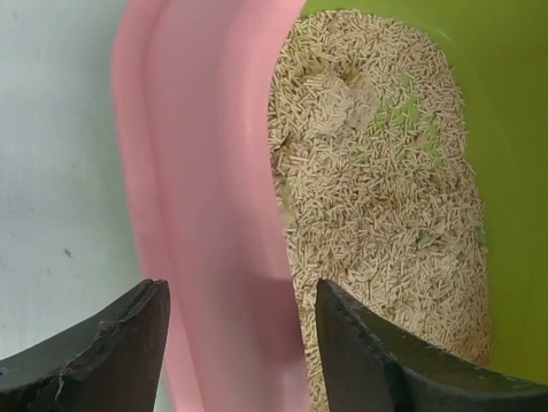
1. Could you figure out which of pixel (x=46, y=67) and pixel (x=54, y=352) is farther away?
Pixel (x=46, y=67)
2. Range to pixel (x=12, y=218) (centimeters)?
22.8 centimeters
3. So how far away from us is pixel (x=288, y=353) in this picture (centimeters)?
14.1 centimeters
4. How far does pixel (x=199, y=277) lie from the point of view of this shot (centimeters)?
16.4 centimeters
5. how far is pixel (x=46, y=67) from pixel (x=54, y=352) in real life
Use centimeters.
20.3 centimeters
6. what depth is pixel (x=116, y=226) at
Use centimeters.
25.1 centimeters
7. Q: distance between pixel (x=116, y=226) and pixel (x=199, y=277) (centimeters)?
10.9 centimeters
